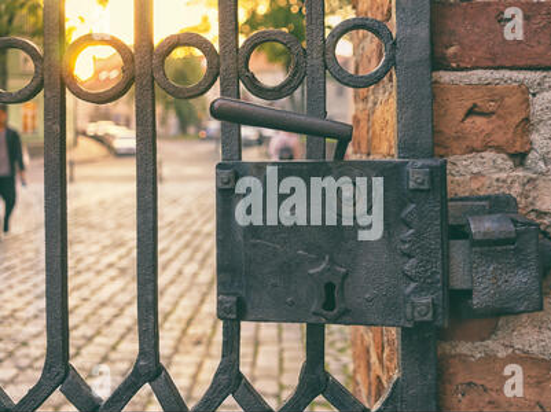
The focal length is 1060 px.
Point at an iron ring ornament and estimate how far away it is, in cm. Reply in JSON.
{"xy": [110, 91], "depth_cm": 117.6}
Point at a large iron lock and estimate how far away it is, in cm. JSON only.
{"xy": [357, 253], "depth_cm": 114.6}
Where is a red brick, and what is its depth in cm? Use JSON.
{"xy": [481, 118], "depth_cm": 119.4}
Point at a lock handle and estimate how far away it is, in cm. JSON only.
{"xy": [282, 121], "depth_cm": 113.0}
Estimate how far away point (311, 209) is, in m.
1.154
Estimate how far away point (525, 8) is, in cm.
118.1
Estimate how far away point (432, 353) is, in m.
1.177
